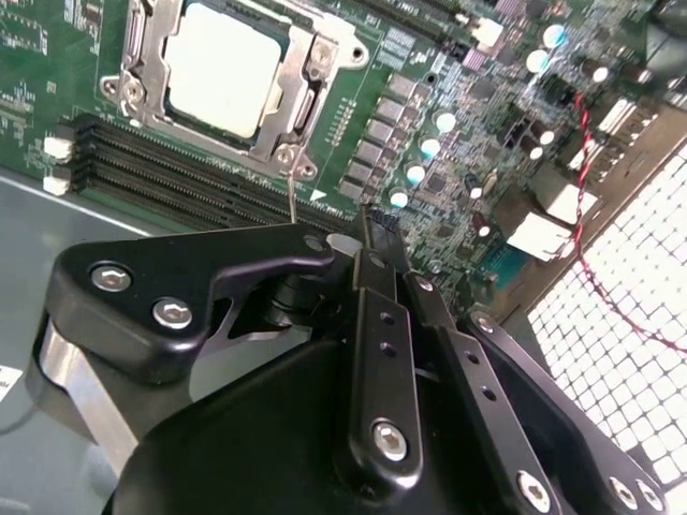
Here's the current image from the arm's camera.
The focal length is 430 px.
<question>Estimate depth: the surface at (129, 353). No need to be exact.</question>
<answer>From where the picture was taken, the surface at (129, 353) is about 0.07 m away.</answer>
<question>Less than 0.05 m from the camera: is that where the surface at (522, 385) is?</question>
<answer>nope</answer>
